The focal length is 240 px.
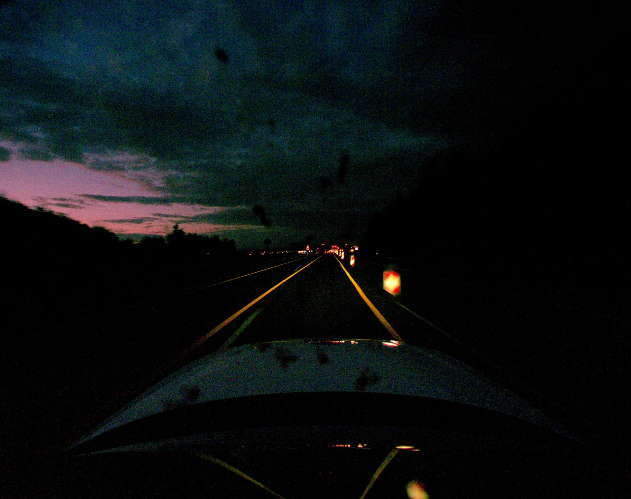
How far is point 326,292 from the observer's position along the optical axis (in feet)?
27.6

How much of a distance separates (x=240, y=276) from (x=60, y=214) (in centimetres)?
5728

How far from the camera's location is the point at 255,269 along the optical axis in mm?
18791

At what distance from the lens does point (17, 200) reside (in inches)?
1605

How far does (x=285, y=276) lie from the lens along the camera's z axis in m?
13.6

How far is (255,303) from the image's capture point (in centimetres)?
672

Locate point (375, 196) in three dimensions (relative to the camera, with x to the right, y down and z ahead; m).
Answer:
(1.78, -1.63, 7.51)

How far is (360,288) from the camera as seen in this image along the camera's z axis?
9069 millimetres

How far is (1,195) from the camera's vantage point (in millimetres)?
39722

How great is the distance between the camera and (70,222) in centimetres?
4889

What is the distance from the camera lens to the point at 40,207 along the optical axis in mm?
45134

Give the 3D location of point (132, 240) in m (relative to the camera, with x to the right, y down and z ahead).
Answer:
(-33.02, -1.39, 41.63)

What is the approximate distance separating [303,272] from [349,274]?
3.39 m

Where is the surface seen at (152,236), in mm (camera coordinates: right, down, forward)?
(-33104, -2174, 46555)
